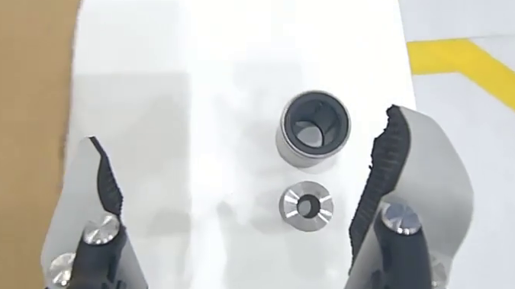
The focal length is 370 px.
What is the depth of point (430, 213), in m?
0.087
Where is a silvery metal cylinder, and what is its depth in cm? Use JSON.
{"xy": [313, 130], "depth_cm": 33.8}
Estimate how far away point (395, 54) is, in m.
0.351
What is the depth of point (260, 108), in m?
0.344
